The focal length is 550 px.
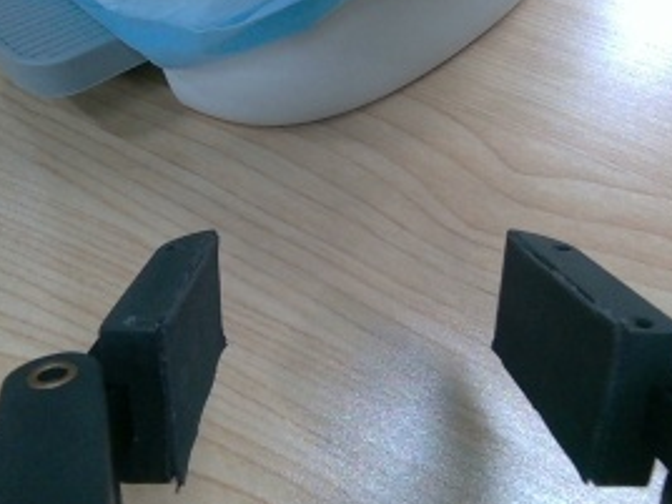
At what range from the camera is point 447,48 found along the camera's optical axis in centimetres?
17.2

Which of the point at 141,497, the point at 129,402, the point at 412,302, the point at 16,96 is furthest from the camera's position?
the point at 16,96

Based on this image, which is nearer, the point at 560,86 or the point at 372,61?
the point at 372,61

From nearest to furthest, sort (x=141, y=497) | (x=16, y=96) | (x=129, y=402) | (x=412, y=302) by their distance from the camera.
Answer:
(x=129, y=402), (x=141, y=497), (x=412, y=302), (x=16, y=96)

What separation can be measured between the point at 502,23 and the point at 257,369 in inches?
5.87

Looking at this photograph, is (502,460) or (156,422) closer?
(156,422)

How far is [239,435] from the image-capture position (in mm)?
115

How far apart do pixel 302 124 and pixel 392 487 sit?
10.4cm

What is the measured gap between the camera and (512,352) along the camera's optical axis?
0.095m

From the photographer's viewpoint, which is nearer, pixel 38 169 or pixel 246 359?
pixel 246 359

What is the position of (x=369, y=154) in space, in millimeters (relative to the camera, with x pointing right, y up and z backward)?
(10, 28, -159)

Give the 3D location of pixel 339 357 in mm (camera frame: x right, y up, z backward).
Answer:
(1, -24, -125)

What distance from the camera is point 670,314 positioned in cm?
13.3

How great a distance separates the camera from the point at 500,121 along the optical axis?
16.7cm

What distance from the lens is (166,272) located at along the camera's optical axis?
3.20 inches

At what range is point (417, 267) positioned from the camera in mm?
139

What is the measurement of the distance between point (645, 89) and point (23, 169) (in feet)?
0.631

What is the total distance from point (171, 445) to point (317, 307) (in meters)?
0.065

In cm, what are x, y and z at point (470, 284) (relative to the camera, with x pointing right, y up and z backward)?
(3.3, -0.8, -13.6)

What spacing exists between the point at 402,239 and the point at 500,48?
8.7 centimetres

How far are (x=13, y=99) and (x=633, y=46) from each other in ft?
0.677

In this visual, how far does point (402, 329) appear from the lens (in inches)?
5.10

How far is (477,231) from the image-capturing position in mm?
145
